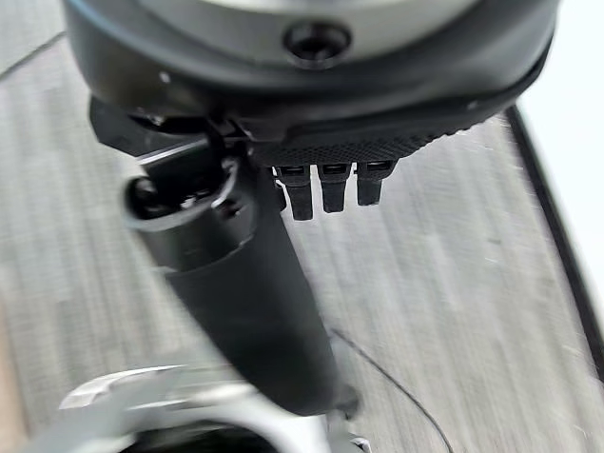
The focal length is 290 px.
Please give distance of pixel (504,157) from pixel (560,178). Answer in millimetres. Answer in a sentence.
The distance separating pixel (504,157) and pixel (560,178) is roughly 127 millimeters.

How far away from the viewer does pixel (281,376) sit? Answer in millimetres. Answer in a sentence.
The distance between the lens and pixel (281,376) is 97 millimeters.

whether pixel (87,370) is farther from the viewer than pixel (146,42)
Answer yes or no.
yes

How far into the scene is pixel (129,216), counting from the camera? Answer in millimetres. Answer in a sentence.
The estimated depth of pixel (129,216) from the camera is 64 millimeters.

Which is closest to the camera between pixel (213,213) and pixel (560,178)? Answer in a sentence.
Of pixel (560,178) and pixel (213,213), the one nearer the lens is pixel (213,213).

